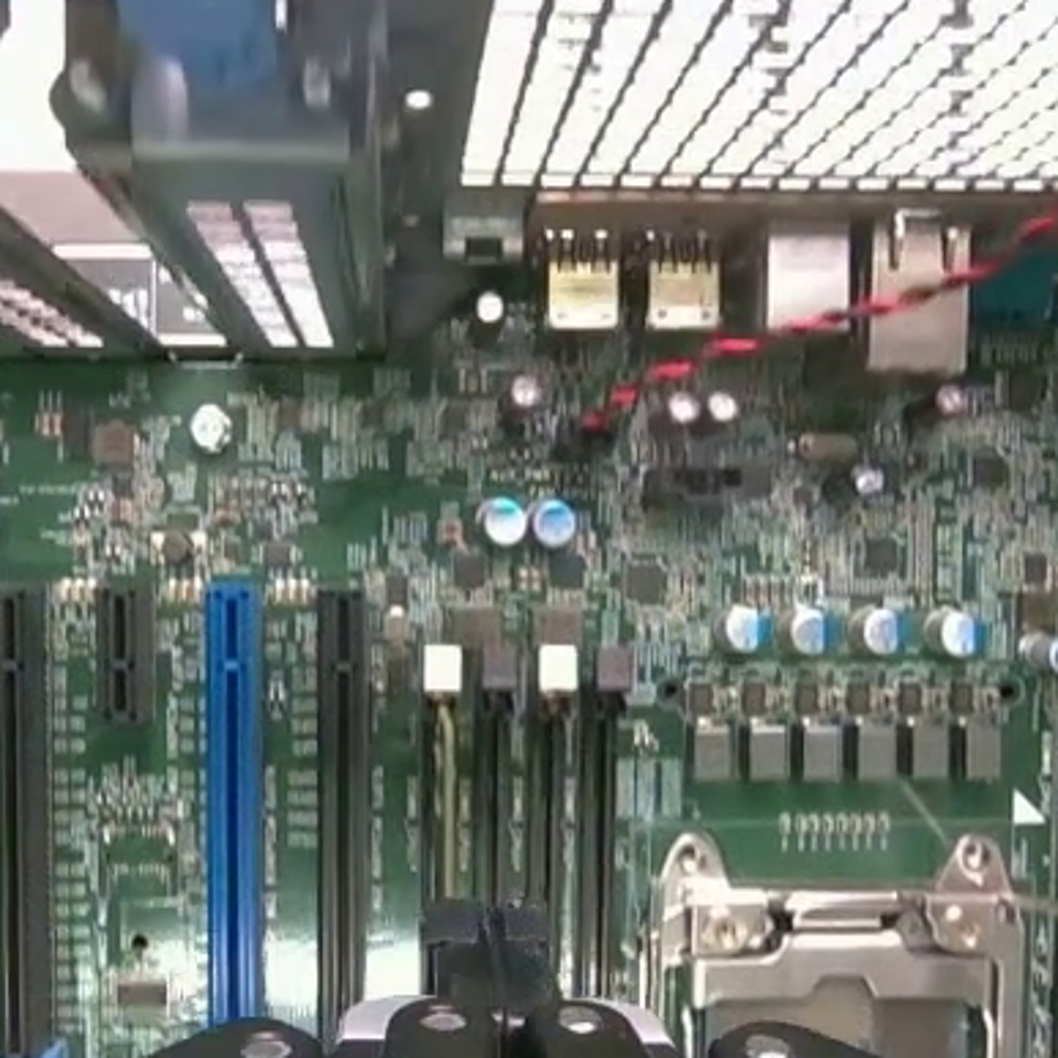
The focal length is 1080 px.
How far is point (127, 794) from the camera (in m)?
0.21
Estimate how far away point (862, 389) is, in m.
0.20
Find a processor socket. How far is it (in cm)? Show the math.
Position in the image: (854, 955)
Endpoints: (651, 965), (1023, 969)
Apparent span = sqrt((1023 - 651)^2 + (969 - 965)^2) = 372 px
True span: about 7.3 cm
Depth = focal length * true span / apparent span = 1080 * 7.3 / 372 = 21.2 cm
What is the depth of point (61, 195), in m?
0.11
